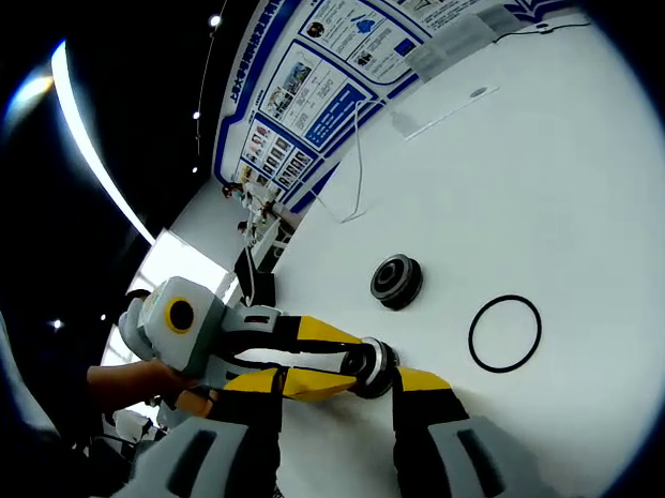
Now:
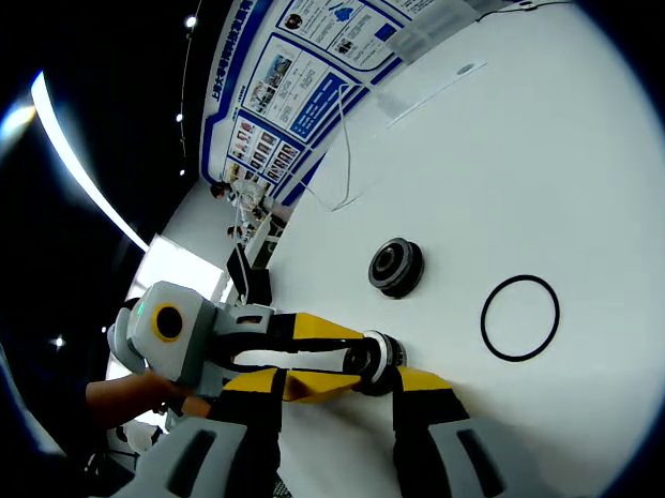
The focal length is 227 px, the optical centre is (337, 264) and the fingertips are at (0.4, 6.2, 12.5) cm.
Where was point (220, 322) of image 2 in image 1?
[228, 320]
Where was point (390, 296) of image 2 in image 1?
[388, 307]
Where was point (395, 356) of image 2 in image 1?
[389, 362]
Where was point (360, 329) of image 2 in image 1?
[359, 335]
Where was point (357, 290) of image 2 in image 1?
[358, 300]
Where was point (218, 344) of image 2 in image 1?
[225, 339]
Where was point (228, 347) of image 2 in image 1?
[234, 343]
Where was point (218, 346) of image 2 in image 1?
[225, 341]
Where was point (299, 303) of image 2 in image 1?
[302, 308]
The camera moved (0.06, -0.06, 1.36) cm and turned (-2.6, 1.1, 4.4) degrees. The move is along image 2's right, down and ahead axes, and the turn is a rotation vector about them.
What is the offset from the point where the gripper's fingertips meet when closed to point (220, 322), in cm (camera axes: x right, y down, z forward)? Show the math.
Same point in image 1: (228, 320)
Lens distortion: too large to triangulate
Depth by eye ~ 15.9 cm
Right of the camera ~ -9.3 cm
Down from the camera ~ 4.7 cm
From the fingertips = (right, down, depth) - fingertips = (-9.3, 4.7, 15.9) - (0.4, 6.2, 12.5) = (-9.7, -1.5, 3.4) cm
Between the fingers? no
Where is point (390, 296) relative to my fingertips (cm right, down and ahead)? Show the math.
Same point in image 1: (388, 307)
Lens distortion: small
With the camera's turn undone = (388, 307) rotated by (2.6, -1.1, -4.4) degrees = (386, 292)
Parallax in x = 386 - 390 = -4 px, too small to triangulate
Depth by eye ~ 16.2 cm
Right of the camera = (x - centre x) * depth / focal length = (390 - 337) * 16.2 / 227 = 3.8 cm
Down from the camera = (y - centre y) * depth / focal length = (296 - 264) * 16.2 / 227 = 2.3 cm
From the fingertips = (right, down, depth) - fingertips = (3.8, 2.3, 16.2) - (0.4, 6.2, 12.5) = (3.4, -3.9, 3.7) cm
Between the fingers? no
